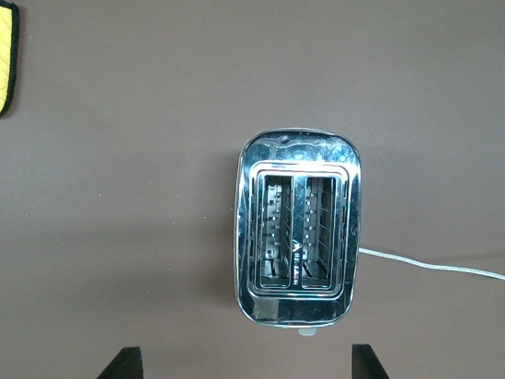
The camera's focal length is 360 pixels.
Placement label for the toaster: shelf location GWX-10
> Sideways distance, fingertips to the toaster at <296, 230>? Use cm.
right 4.5
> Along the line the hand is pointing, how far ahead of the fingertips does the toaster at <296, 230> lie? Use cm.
28.3
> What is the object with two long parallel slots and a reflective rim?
It is a two-slice toaster.
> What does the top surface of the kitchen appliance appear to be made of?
It appears to be made of shiny, polished metal.
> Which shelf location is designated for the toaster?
GWX-10.
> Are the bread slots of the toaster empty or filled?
Empty.
